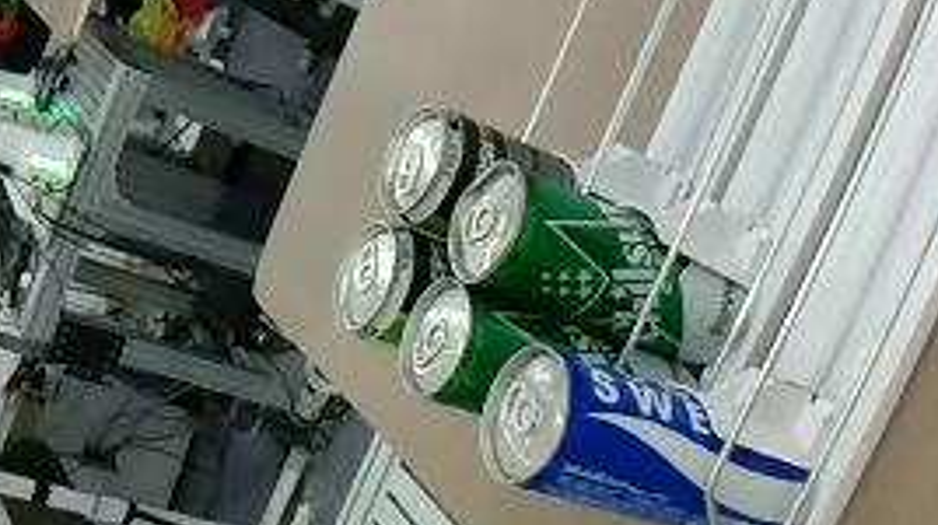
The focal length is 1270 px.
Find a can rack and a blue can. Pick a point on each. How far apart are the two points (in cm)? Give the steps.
Can rack: at (820, 162), depth ≈ 52.8 cm
Blue can: at (579, 432), depth ≈ 43.3 cm
Gap in the image plane ≈ 17.8 cm
Depth gap = 52.8 − 43.3 = 9.5 cm
Distance = √(gap in the image plane² + depth gap²) = √(17.8² + 9.5²) = 20.2 cm
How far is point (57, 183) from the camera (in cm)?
269.7
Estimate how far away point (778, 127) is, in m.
0.56
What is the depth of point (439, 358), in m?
0.52
